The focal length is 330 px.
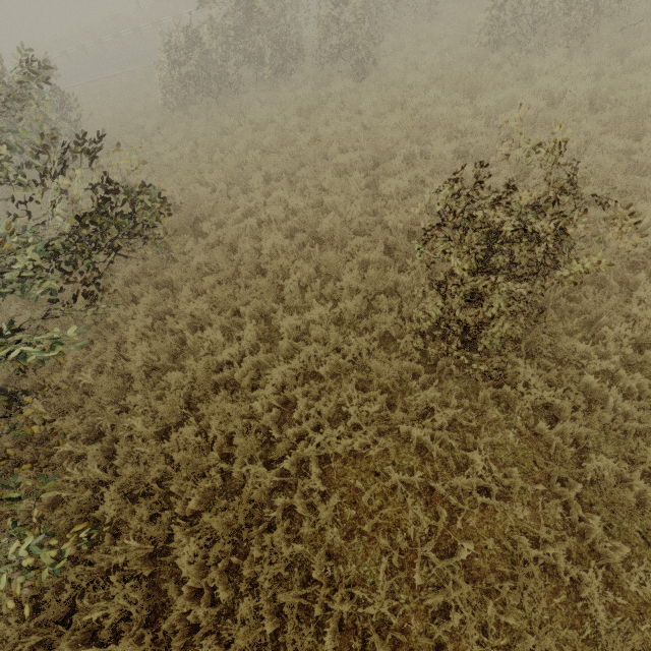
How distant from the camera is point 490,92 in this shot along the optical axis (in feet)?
30.1

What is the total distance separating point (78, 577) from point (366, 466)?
4.21 meters

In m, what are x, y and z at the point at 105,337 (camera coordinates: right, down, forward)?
(-5.11, 0.27, 7.55)

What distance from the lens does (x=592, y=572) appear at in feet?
11.7

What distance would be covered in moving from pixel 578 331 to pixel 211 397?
20.5 ft

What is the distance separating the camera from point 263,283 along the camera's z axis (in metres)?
6.42

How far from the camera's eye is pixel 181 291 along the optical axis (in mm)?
7836

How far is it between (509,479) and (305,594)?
9.50 feet

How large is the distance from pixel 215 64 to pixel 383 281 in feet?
45.1

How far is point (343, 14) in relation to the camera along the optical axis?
10953 mm

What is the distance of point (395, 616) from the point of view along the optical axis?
3.74 meters

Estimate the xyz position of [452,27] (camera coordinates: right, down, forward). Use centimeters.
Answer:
(491, -1155, 1263)

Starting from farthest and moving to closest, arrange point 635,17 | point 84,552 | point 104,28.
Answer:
point 104,28 > point 635,17 > point 84,552

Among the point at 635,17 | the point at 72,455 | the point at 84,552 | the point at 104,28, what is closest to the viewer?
the point at 84,552

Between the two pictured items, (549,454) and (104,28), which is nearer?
(549,454)

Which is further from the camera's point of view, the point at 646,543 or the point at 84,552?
the point at 84,552

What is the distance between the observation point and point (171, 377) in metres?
6.20

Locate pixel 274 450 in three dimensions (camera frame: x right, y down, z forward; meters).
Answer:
(-0.82, 1.98, 5.17)

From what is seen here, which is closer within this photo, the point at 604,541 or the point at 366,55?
the point at 604,541

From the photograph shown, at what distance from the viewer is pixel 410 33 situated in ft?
44.0

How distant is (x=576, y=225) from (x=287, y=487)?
15.5 ft

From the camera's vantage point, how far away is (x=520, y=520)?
3.97 metres
